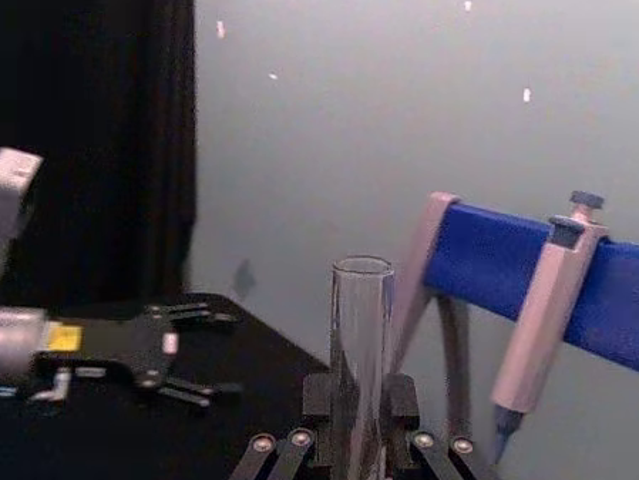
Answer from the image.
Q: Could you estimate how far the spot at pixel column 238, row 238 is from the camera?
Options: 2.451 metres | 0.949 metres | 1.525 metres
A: 0.949 metres
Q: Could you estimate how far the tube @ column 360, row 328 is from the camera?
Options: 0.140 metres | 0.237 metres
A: 0.140 metres
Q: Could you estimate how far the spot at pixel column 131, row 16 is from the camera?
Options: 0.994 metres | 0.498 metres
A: 0.994 metres
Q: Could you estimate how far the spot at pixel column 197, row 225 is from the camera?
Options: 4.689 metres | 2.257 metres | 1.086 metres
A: 1.086 metres
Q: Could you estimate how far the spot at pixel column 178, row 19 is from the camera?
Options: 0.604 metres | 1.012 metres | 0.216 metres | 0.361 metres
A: 1.012 metres
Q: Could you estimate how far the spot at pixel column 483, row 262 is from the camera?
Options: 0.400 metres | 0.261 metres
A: 0.400 metres
